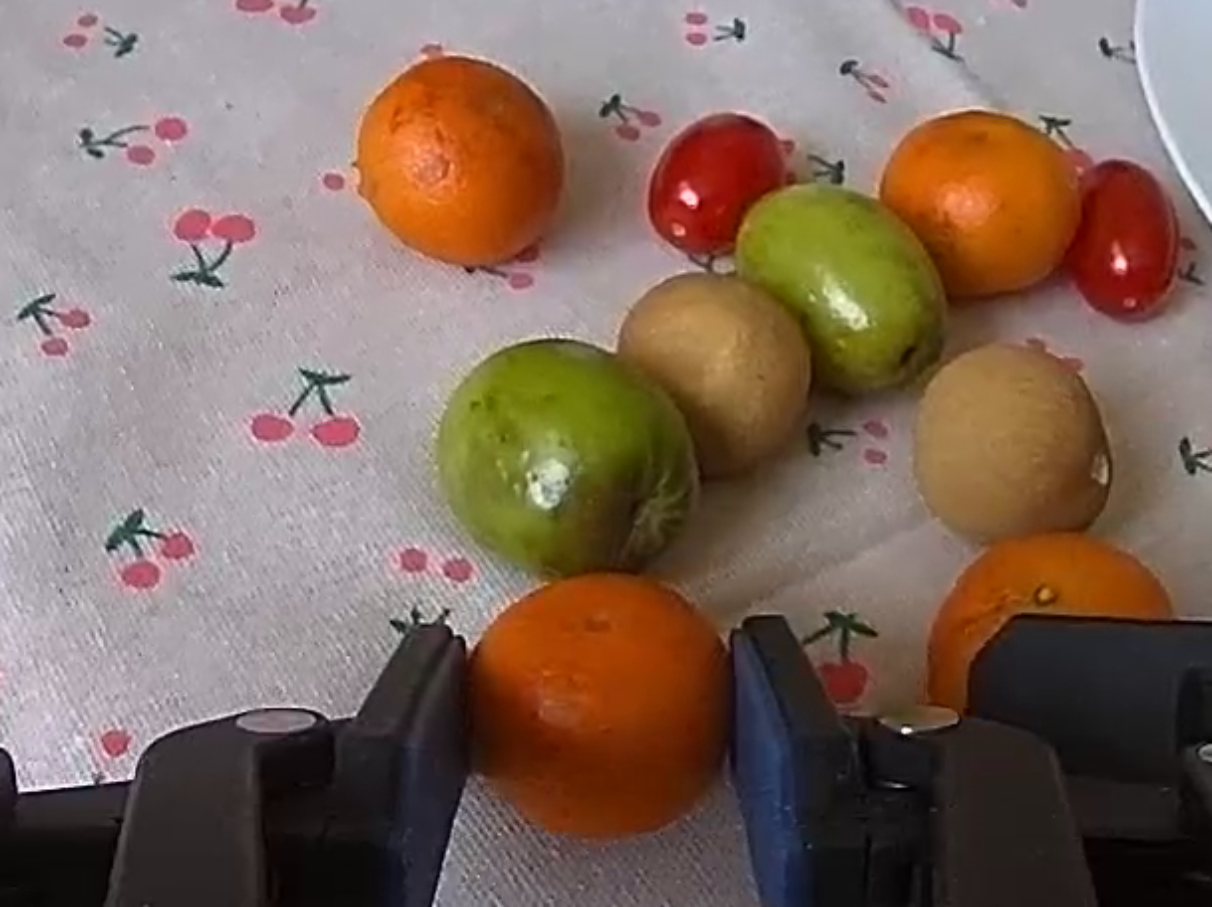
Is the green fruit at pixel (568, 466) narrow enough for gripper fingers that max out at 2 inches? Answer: Yes.
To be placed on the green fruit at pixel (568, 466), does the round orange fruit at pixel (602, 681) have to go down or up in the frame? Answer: Up.
